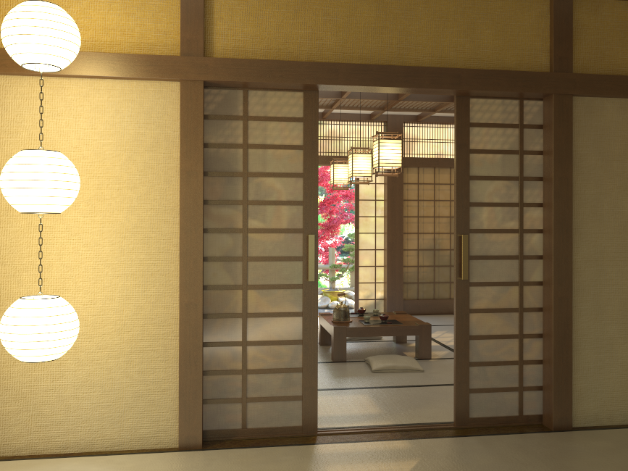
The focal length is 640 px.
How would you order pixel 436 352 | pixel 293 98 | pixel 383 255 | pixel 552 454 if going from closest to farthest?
pixel 552 454, pixel 293 98, pixel 436 352, pixel 383 255

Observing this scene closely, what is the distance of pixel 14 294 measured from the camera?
381 cm

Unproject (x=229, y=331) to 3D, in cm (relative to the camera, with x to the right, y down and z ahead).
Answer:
(-53, 61, 412)

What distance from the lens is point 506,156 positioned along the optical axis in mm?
4363

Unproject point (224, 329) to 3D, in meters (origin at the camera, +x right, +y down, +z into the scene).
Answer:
(-0.57, 0.60, 4.11)

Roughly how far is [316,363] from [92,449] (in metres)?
1.44

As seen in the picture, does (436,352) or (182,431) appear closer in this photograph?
(182,431)

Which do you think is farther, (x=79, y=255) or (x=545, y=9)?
(x=545, y=9)

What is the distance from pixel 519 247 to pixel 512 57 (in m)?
1.28

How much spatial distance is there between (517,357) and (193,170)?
251cm

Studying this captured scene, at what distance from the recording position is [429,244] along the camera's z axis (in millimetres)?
9716

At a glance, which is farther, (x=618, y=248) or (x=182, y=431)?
(x=618, y=248)

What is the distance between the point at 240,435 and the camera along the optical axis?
4132mm

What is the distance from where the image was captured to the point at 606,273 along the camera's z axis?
4.34 meters

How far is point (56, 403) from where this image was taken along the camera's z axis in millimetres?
3857

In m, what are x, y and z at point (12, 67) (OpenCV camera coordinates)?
(-1.74, -0.97, 3.72)

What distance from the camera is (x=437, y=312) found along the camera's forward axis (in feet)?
31.8

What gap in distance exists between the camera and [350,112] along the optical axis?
9.38 metres

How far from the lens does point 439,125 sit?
971 cm

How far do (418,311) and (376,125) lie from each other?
285 cm

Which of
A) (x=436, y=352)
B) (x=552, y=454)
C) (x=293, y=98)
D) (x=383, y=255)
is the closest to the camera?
(x=552, y=454)

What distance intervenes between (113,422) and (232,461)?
781 millimetres

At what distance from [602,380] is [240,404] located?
2436 mm
